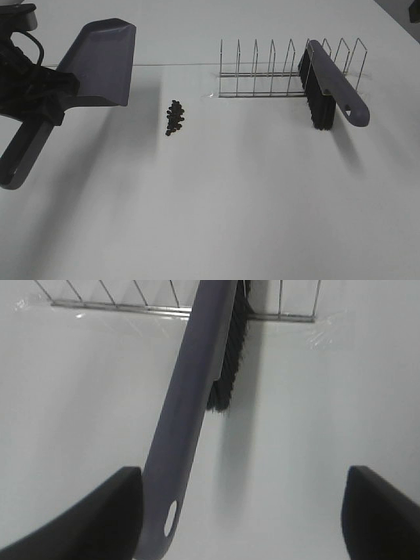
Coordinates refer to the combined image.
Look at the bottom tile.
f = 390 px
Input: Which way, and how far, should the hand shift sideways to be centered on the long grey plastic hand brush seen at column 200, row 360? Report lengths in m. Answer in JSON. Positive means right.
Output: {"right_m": -0.028}
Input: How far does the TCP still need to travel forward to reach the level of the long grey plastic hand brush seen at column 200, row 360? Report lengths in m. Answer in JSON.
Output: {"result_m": 0.178}
